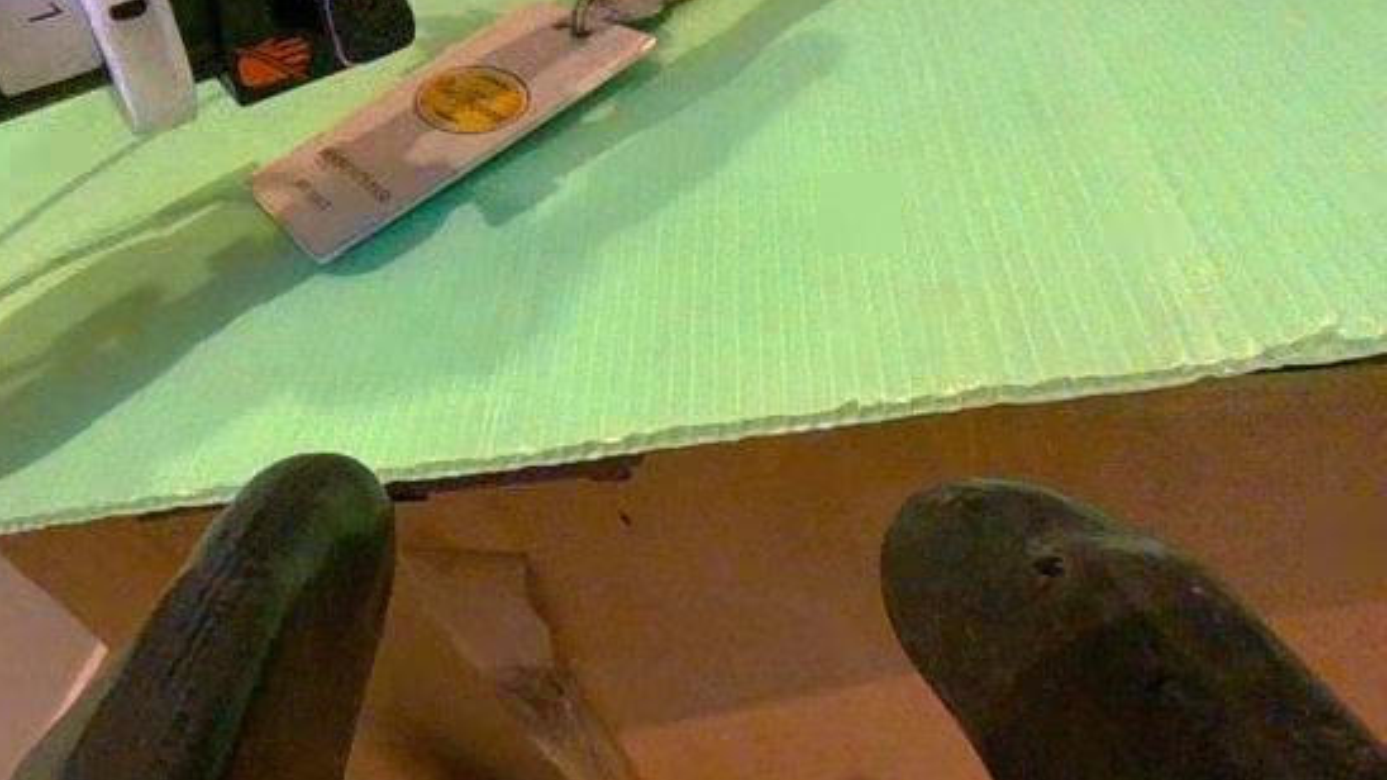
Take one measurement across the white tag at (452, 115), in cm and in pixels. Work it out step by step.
Physical size ≈ 7.8 cm
Endpoints: (280, 224), (575, 38)
Size in pixels = √((575 - 280)² + (224 - 38)²) = 349 px
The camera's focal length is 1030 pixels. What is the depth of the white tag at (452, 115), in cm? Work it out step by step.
Depth = focal length · physical size / size in pixels = 1030 · 7.8 / 349 = 23.0 cm
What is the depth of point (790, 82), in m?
0.20
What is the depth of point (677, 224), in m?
0.18
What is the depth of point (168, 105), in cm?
15.6
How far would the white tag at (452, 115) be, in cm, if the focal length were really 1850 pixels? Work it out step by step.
Depth = focal length · physical size / size in pixels = 1850 · 7.8 / 349 = 41.3 cm
